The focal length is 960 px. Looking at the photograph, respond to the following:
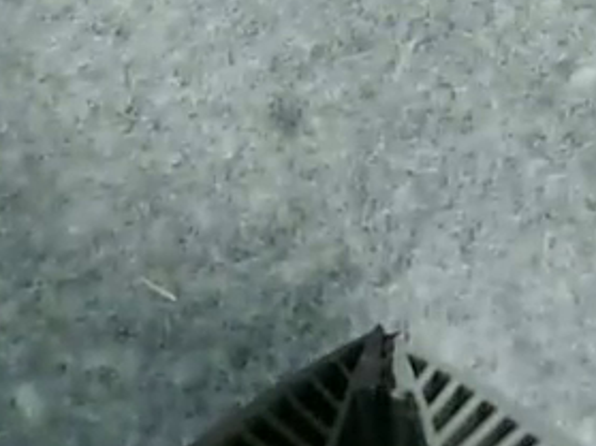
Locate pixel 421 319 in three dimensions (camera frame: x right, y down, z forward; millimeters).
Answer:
(18, 14, 138)

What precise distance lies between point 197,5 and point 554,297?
0.231ft

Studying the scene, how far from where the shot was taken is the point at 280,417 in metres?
0.114

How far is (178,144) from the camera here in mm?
150

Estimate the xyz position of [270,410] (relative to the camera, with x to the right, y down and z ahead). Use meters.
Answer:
(-0.003, 0.022, 0.114)

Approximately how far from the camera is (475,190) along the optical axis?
5.47 inches

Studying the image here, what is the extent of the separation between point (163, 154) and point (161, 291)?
2.1 cm

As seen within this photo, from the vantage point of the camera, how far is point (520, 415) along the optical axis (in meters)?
0.105

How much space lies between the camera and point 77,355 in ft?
0.489

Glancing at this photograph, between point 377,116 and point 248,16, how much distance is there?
2.6 cm

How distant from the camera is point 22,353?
15.1cm

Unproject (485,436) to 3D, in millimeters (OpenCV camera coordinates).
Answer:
(20, 23, 103)

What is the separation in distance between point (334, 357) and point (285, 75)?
4.7 cm

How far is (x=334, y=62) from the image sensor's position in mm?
146

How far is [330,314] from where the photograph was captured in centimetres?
14.2

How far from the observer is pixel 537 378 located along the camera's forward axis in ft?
0.439

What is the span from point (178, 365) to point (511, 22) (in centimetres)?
7.1

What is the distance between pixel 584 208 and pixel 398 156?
0.028m
